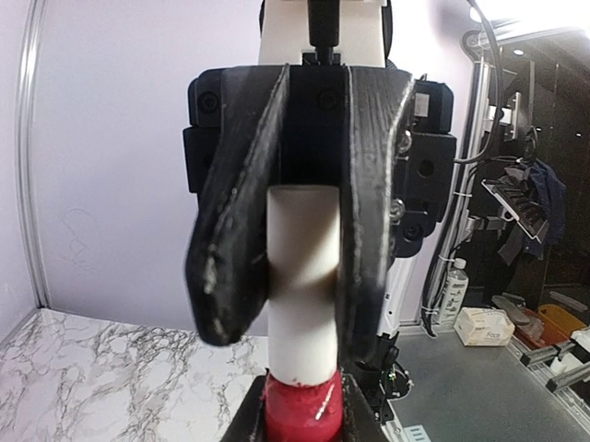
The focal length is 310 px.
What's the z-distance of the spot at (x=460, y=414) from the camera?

The depth is 46.5 centimetres.

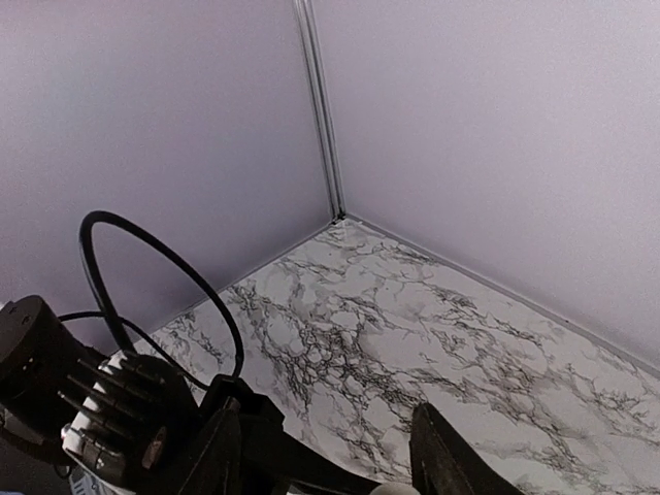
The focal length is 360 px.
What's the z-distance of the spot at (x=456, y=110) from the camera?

The depth is 57.1 centimetres.

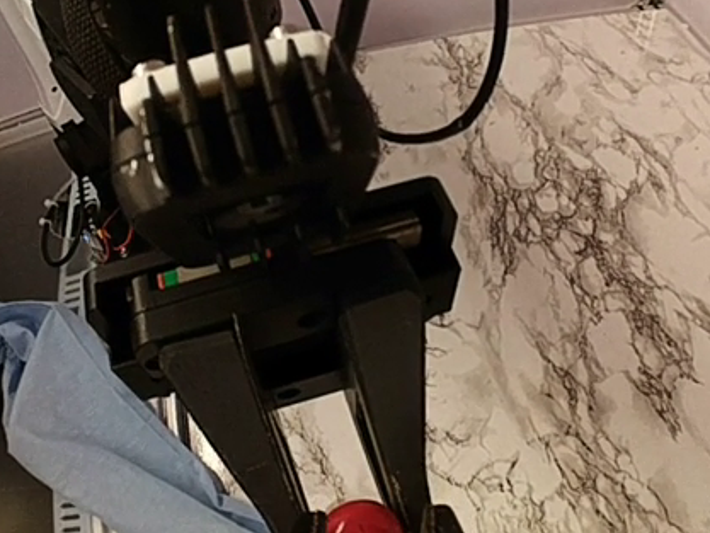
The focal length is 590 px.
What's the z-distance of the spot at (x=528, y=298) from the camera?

The depth is 49.8 centimetres.

